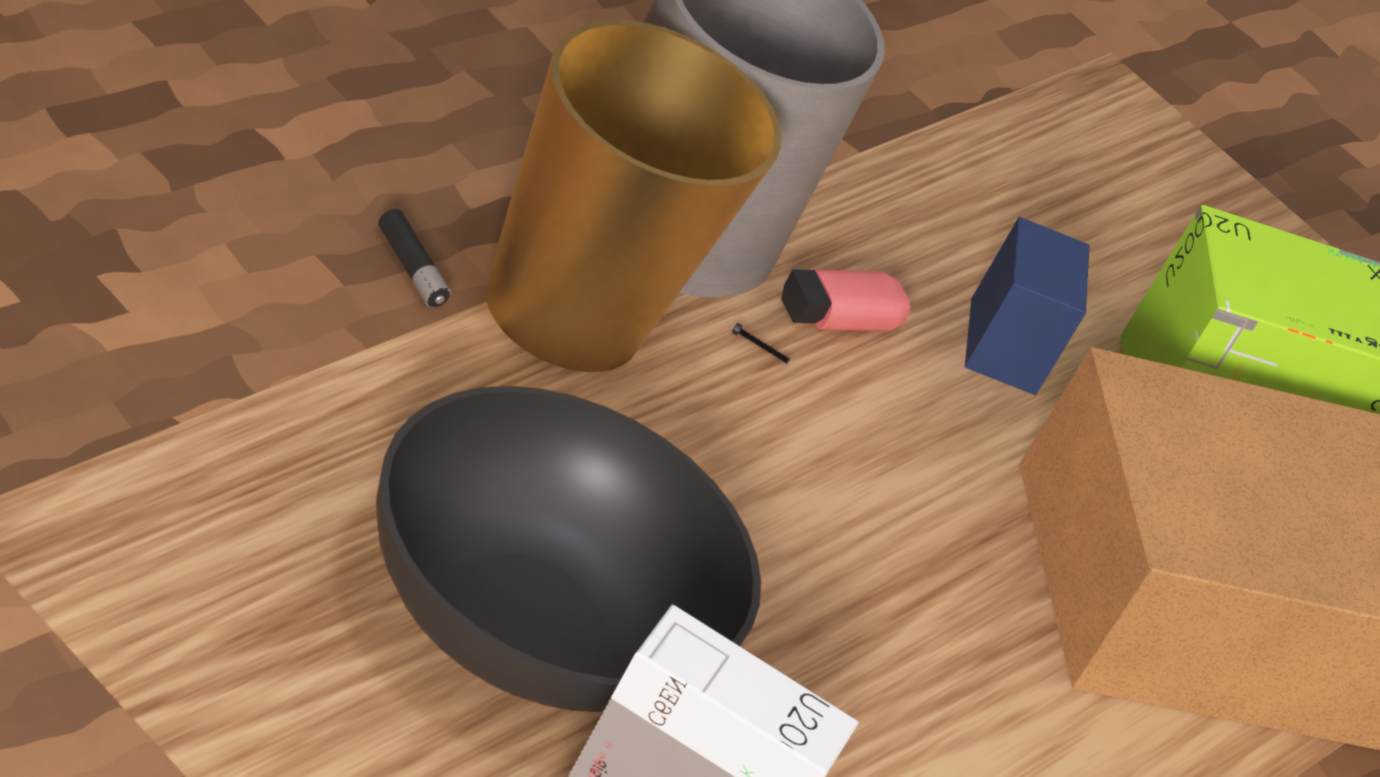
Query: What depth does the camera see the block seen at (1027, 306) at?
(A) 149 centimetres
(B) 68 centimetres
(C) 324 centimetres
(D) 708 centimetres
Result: (A)
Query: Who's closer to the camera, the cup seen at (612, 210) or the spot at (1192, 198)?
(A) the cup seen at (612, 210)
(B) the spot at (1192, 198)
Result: (A)
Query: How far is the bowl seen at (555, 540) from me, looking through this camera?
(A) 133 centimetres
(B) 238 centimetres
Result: (A)
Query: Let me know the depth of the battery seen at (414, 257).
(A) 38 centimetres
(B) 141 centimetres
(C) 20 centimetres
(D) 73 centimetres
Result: (B)
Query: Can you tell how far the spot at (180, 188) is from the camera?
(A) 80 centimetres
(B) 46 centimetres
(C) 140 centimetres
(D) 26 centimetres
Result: (C)
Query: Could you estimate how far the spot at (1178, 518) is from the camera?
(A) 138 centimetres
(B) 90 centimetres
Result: (A)
